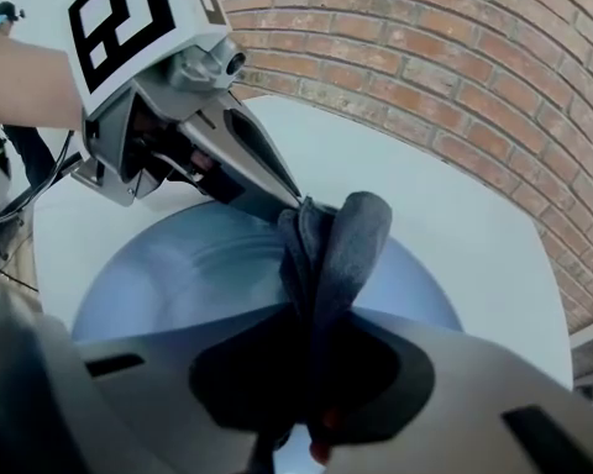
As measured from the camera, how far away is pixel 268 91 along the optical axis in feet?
1.520

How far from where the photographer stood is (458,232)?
20.8cm

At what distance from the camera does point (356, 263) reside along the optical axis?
0.329 ft

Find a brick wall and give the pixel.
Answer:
(470, 59)

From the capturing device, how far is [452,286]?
16.1 cm

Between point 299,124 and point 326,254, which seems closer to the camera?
point 326,254

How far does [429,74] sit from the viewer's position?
0.234 meters

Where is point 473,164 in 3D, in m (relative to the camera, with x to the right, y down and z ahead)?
(0.400, -0.153, 0.295)

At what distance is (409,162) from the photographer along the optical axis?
1.005ft

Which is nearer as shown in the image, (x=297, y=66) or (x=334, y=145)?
(x=334, y=145)

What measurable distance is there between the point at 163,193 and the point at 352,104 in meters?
0.434

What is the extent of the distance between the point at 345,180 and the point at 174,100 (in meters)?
0.225

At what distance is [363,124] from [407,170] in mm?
194

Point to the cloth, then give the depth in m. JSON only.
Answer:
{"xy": [340, 246], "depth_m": 0.102}

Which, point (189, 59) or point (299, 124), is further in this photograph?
point (299, 124)

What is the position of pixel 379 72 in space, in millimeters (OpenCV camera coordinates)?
(176, -352, 285)

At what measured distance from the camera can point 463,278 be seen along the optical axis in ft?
0.548

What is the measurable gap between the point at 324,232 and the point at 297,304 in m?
0.044

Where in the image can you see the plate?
[158, 267]

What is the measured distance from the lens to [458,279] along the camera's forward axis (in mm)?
166
